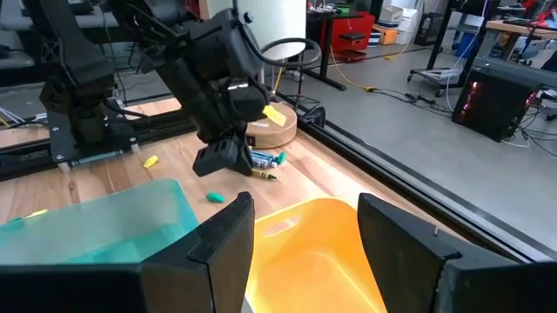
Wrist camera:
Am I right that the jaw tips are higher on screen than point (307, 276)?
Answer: Yes.
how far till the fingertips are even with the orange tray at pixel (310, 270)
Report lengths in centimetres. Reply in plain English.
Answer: To be level with the orange tray at pixel (310, 270), the gripper must still advance 16.1 centimetres.
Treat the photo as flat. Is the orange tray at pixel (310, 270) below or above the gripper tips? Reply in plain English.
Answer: In the photo, the orange tray at pixel (310, 270) is below the gripper tips.
